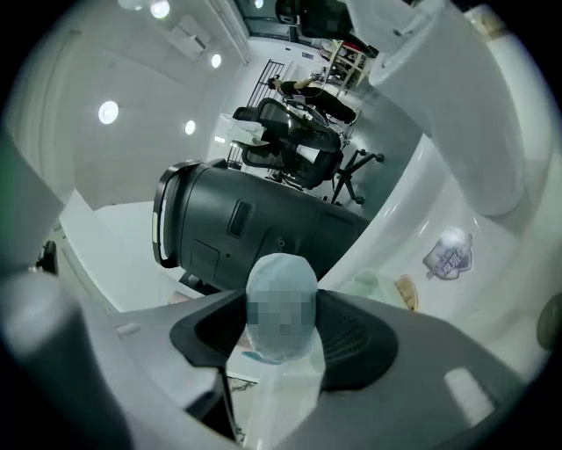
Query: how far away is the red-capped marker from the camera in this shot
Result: Can't see any red-capped marker
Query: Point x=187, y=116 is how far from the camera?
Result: 3437 mm
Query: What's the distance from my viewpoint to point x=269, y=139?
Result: 864 mm
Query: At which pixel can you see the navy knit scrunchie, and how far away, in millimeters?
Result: Not in this picture
